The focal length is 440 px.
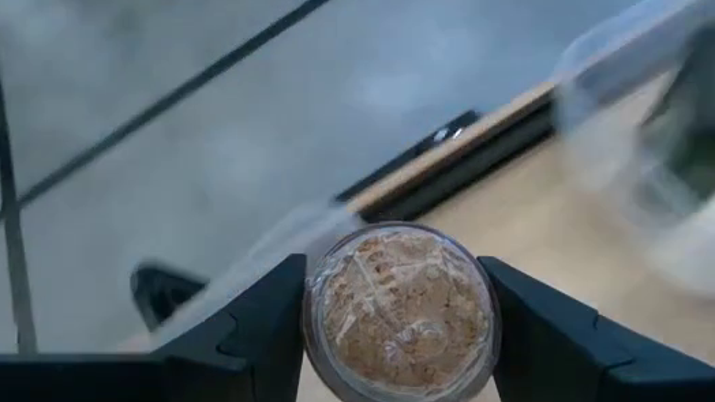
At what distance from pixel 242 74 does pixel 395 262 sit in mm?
1588

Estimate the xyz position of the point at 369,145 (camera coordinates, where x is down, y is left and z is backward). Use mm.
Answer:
(-162, -32, -1284)

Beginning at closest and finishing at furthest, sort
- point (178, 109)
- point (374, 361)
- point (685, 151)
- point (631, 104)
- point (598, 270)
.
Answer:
point (374, 361) → point (685, 151) → point (598, 270) → point (631, 104) → point (178, 109)

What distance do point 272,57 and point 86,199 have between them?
2.705 ft

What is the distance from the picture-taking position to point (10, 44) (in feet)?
6.88

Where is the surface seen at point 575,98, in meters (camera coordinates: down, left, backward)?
(-0.051, -0.108, -0.222)

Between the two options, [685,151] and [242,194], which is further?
[242,194]

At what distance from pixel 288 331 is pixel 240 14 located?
1815 mm

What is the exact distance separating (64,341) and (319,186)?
91.7 cm

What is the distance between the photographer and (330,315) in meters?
0.08

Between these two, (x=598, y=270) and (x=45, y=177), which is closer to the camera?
(x=598, y=270)

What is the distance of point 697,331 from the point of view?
227 millimetres

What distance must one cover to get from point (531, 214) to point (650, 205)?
0.206ft

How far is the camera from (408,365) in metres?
0.07

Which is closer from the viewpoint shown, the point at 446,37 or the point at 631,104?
the point at 631,104

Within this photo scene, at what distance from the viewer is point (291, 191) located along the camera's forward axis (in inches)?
51.03

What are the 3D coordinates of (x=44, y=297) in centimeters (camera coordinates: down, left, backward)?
(31.8, 102.7, -139.4)

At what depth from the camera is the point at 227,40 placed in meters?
1.64

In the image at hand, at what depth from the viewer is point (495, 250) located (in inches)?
10.57

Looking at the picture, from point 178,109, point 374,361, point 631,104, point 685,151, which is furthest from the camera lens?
point 178,109

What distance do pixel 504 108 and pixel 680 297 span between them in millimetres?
143

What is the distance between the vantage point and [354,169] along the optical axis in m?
1.26

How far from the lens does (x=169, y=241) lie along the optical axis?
4.413 feet
